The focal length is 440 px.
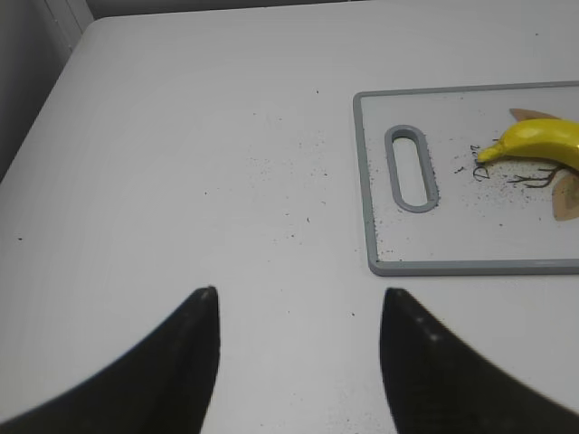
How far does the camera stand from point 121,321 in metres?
0.36

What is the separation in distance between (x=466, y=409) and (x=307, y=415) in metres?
0.26

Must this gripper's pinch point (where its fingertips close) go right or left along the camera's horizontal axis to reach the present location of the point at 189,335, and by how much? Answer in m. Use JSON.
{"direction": "left", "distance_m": 0.023}

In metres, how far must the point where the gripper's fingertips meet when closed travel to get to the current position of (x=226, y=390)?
0.23

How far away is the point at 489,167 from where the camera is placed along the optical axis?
419mm

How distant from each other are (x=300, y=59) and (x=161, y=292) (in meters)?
0.34

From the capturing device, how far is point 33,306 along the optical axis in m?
0.37

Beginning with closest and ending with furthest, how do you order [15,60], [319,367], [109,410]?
1. [109,410]
2. [319,367]
3. [15,60]

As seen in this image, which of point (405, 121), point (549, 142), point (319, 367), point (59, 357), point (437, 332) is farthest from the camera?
point (405, 121)

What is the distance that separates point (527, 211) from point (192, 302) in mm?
361

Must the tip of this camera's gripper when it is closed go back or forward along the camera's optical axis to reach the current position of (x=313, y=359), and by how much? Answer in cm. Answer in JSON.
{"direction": "forward", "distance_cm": 20.8}

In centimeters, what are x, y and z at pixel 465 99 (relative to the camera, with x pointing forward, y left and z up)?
(48.0, -18.6, 11.1)

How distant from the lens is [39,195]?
449 mm

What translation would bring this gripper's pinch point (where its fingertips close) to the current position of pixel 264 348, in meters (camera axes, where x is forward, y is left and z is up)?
(0.215, 0.023, -0.077)

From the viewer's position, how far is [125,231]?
0.41 m

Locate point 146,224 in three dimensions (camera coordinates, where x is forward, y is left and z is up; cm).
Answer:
(41.6, 13.7, -2.0)

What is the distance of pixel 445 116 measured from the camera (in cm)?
46.7

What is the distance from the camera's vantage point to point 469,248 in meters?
0.37

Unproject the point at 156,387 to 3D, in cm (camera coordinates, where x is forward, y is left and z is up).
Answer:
(7.3, 2.2, -3.0)

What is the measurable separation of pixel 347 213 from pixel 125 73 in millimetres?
351

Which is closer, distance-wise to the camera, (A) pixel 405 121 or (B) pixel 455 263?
(B) pixel 455 263

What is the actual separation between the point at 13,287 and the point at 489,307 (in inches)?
15.52

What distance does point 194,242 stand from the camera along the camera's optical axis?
1.311 feet

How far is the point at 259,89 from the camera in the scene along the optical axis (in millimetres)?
524

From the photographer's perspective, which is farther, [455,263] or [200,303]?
[455,263]

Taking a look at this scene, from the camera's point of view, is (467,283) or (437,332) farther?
(467,283)

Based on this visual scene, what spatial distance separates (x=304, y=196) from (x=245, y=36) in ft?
0.94
